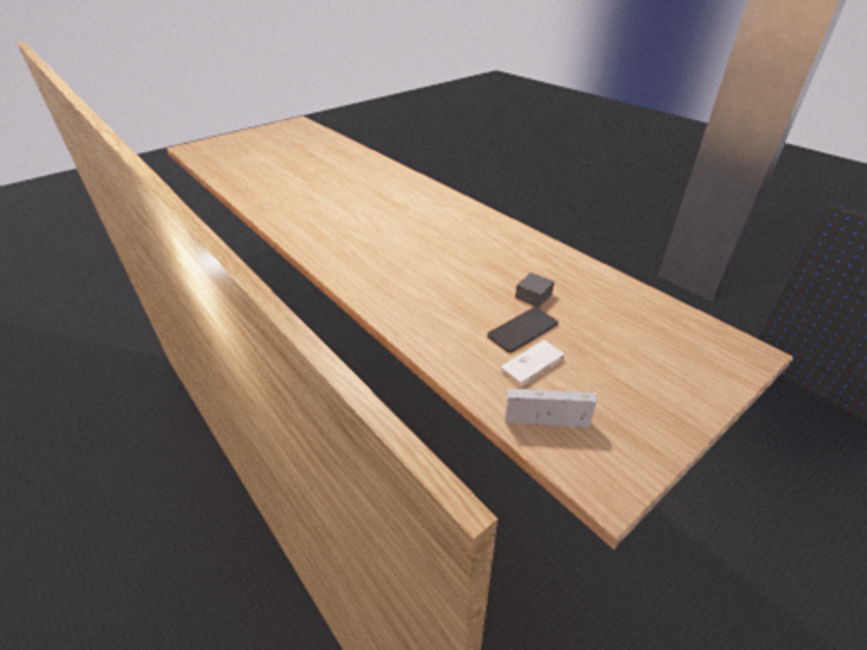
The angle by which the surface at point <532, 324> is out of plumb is 89 deg.
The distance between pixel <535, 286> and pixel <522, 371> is 24 centimetres.
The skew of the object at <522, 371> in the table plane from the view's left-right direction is 38 deg.
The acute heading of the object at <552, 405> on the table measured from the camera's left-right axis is 5 deg.
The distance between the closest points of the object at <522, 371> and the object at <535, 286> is 12 centimetres.
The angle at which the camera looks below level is 40 deg.
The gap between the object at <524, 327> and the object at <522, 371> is 2 centimetres.
